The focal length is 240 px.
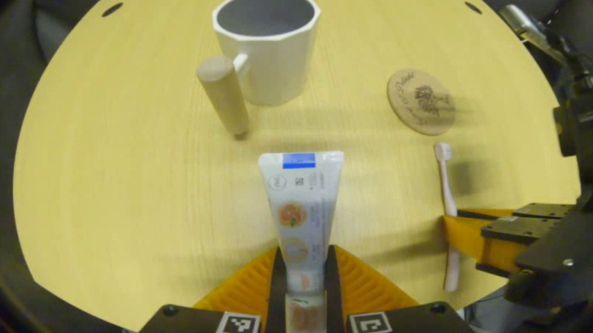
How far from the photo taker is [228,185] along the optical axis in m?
0.213

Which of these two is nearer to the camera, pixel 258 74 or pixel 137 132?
pixel 258 74

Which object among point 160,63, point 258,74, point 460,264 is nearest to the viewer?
point 258,74

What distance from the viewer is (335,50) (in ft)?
0.827

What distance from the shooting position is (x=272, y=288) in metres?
0.098

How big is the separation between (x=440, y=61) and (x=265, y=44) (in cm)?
27.6

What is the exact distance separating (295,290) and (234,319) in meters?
0.064

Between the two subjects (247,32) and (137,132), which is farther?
(137,132)

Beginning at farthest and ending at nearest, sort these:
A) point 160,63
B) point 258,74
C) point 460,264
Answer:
point 160,63
point 460,264
point 258,74

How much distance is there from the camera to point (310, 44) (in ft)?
0.528

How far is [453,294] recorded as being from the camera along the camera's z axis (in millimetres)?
193

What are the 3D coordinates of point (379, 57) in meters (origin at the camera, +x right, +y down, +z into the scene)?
(0.106, -0.159, 0.254)

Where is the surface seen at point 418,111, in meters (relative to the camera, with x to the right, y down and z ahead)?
(0.141, -0.072, 0.235)

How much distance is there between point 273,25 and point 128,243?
299 millimetres

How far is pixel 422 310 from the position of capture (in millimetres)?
62

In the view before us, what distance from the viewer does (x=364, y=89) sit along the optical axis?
24.2 centimetres

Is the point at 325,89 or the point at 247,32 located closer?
the point at 247,32

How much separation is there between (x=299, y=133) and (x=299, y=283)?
157 millimetres

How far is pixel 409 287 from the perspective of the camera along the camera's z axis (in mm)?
197

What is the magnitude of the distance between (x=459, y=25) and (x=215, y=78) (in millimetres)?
487

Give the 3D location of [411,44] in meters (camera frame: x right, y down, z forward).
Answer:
(0.167, -0.201, 0.263)

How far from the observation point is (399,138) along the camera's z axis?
9.11 inches

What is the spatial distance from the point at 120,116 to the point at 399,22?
433 mm
